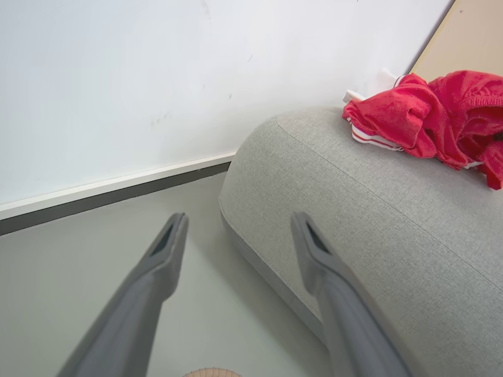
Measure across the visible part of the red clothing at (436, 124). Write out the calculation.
Real size ≈ 12.1 cm
Edge pixels: (423, 157), (458, 71)
Size in the image = √((458 − 423)² + (157 − 71)²) = 93 px
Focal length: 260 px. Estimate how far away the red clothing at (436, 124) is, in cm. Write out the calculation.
Depth = focal length × real size / size in the image = 260 × 12.1 / 93 = 33.8 cm
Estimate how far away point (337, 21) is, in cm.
72.5
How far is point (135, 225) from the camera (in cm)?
59.4
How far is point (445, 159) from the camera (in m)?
0.381
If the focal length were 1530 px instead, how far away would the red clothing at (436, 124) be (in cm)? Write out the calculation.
Depth = focal length × real size / size in the image = 1530 × 12.1 / 93 = 199.1 cm
